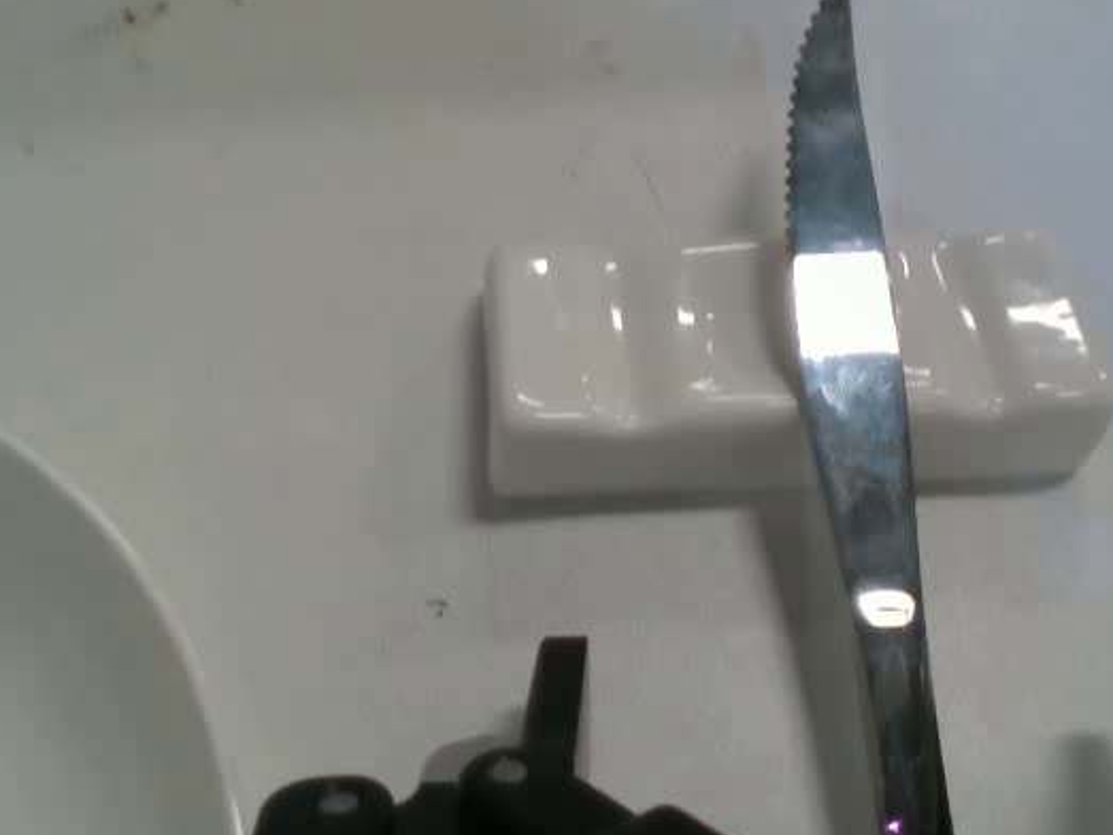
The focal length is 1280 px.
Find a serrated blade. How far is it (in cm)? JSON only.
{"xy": [839, 284], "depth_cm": 20.9}
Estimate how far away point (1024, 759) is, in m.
0.200
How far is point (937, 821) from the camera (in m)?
0.183
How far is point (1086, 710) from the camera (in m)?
0.205
